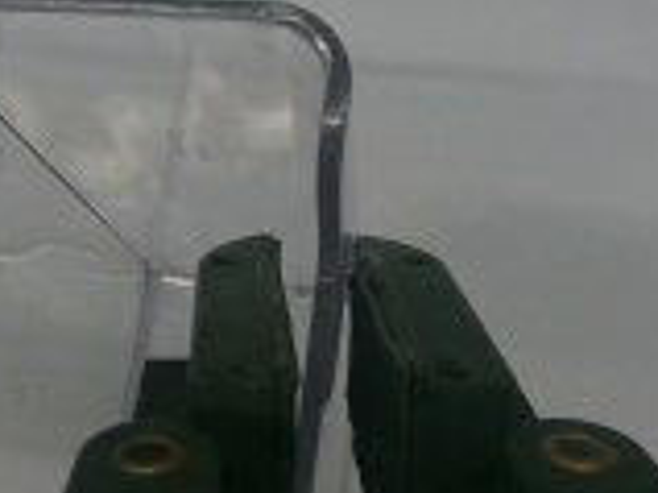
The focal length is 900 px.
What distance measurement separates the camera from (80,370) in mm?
170

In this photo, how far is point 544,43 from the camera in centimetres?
18.3

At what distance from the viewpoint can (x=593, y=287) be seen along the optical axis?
0.170 metres

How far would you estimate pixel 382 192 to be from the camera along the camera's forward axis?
177 mm

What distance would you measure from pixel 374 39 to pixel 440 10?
1.5cm

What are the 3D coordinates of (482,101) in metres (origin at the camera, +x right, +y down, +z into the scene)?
(0.029, -0.028, 0.181)

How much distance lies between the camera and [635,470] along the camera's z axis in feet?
0.239

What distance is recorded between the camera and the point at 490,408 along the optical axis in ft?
0.255

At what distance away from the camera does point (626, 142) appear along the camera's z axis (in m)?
0.177

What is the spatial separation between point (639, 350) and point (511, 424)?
0.319ft

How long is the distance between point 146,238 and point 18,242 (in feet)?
0.088

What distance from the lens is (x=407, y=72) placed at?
0.184 meters

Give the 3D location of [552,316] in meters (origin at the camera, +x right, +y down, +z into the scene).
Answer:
(0.040, 0.013, 0.169)

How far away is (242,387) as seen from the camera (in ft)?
0.256

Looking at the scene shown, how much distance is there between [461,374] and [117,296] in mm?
107

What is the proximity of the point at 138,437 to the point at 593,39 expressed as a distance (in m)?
0.140

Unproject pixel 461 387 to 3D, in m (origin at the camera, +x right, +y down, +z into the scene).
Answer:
(0.011, 0.012, 0.078)

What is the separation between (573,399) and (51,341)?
98 millimetres
